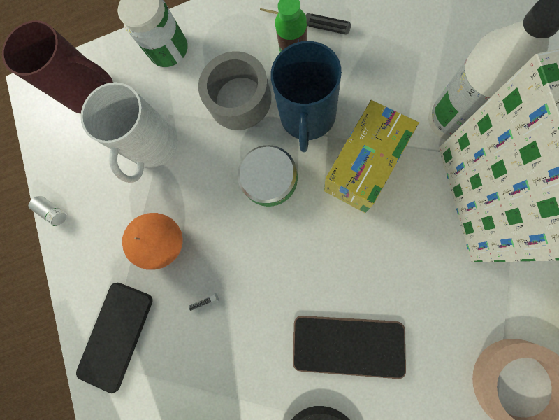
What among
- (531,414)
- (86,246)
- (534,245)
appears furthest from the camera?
(86,246)

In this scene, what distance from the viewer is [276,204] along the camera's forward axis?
1.557ft

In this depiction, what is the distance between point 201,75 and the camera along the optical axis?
48.4 cm

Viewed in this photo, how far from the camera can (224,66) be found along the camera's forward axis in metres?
0.494

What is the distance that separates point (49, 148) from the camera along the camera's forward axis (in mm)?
550

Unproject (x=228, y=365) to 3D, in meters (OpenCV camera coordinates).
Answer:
(-0.071, 0.216, 0.458)

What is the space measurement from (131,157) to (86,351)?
288mm

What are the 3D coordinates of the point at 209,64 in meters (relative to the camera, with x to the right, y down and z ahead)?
(-0.103, -0.214, 0.486)

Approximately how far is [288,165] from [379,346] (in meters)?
0.270

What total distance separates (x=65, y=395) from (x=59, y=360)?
12.3 cm

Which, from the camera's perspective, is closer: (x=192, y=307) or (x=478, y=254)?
(x=478, y=254)

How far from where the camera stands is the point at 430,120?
480mm

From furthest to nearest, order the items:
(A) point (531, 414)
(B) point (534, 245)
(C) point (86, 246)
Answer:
(C) point (86, 246) → (A) point (531, 414) → (B) point (534, 245)

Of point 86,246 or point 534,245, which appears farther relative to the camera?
point 86,246

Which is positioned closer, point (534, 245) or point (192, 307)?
point (534, 245)

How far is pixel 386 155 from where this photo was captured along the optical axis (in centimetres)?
40.7

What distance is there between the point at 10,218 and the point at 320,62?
1485mm

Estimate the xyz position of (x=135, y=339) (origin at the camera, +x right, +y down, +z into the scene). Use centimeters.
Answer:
(-20.7, 18.6, 47.1)

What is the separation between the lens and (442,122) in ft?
1.474

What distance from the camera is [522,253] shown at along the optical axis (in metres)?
0.332

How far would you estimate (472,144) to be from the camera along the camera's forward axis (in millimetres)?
385

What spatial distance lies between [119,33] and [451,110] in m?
0.550

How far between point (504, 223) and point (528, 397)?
0.241m
